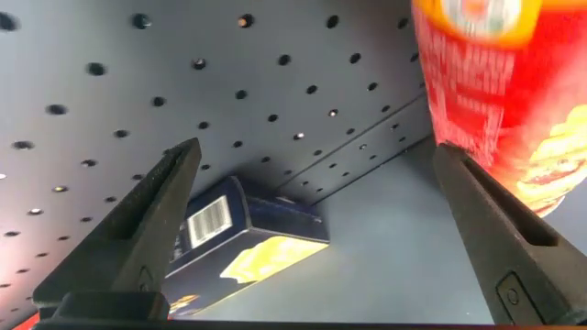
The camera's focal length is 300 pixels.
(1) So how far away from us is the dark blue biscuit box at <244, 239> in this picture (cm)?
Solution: about 16.1 centimetres
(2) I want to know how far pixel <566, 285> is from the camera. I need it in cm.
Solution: about 6.6 centimetres
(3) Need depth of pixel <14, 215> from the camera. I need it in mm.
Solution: about 154 millimetres
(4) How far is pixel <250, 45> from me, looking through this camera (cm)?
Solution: about 11.3 centimetres
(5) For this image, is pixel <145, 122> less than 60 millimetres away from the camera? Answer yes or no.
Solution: no
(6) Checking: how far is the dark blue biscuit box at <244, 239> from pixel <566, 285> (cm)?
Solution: about 13.0 centimetres
